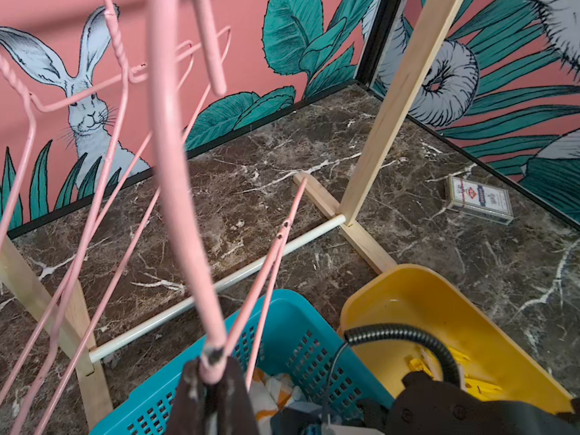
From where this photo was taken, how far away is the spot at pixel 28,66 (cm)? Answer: 37.1 centimetres
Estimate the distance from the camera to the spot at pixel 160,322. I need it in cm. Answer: 42.8 centimetres
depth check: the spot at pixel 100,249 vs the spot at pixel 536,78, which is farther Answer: the spot at pixel 536,78
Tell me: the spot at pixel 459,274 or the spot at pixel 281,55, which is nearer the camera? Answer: the spot at pixel 459,274
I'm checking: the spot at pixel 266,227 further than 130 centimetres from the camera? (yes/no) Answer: no
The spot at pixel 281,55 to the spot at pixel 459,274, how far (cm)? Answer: 46.6 centimetres
